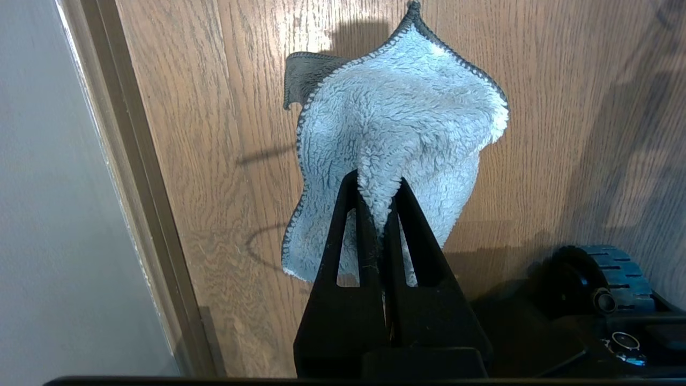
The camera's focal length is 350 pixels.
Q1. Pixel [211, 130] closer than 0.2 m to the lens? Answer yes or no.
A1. no

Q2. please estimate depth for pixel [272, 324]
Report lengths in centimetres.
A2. The depth is 61.6 cm.

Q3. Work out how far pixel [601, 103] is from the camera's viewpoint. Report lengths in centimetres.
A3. The camera is 45.9 cm from pixel [601, 103].

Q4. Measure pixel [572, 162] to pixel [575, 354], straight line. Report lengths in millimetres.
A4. I get 274 mm.

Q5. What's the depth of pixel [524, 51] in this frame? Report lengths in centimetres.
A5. Looks like 43.3 cm.

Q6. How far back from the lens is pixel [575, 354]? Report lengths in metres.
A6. It's about 0.340 m away.

